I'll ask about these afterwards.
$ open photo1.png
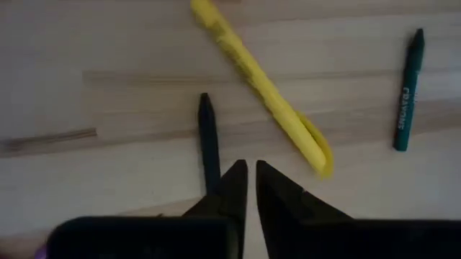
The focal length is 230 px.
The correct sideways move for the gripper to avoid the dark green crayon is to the left.
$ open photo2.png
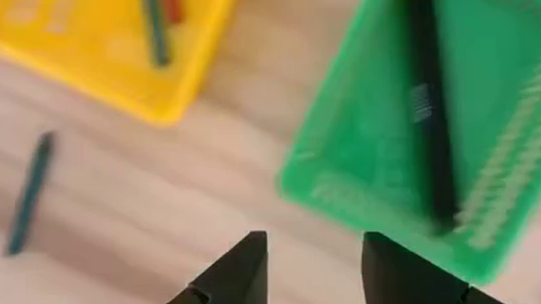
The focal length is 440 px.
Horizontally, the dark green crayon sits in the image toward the left.
